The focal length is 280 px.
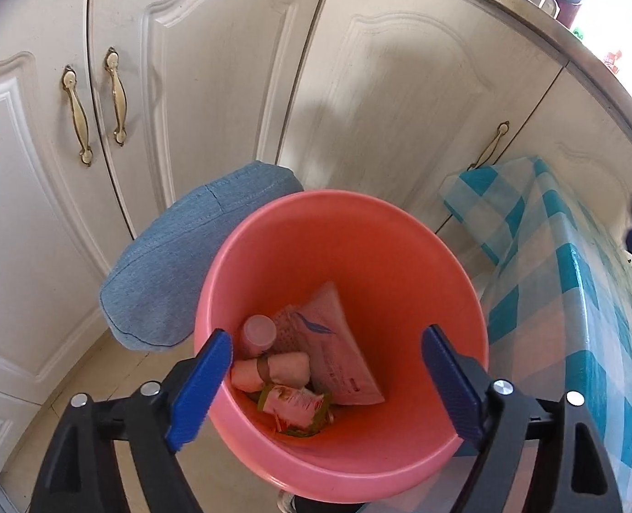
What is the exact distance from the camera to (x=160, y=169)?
14.71 inches

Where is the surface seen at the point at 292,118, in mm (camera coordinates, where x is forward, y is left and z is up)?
(581, 54, 314)

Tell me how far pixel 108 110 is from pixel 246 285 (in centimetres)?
26.6

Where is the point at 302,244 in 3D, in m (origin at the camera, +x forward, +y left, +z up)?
(0.258, 0.012, 0.011)

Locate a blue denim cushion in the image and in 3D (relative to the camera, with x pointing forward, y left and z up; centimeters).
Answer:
(184, 269), at (22.1, 11.2, -1.1)

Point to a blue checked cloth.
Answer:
[581,323]

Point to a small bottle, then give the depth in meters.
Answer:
(260, 332), 0.295 meters

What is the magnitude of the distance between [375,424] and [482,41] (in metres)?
0.55

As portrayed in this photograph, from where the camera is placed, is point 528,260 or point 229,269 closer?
point 229,269

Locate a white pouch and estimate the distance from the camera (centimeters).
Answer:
(335, 342), 30.5 centimeters

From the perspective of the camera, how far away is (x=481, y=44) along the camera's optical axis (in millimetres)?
285

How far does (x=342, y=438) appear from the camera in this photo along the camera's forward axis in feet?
0.80

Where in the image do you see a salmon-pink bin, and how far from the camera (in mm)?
(376,241), 258 mm

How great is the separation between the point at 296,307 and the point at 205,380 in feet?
0.87

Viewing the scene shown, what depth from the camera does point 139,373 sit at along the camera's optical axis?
19.77 inches

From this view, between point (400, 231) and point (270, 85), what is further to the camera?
point (270, 85)

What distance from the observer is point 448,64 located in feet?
1.11

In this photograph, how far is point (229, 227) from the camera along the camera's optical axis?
241 millimetres

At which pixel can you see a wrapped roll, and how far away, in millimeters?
(276, 367), 301 millimeters

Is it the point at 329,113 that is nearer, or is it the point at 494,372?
the point at 494,372

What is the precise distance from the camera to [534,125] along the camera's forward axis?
31.6 centimetres

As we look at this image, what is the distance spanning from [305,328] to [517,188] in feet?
1.28

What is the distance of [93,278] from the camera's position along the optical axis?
0.36m
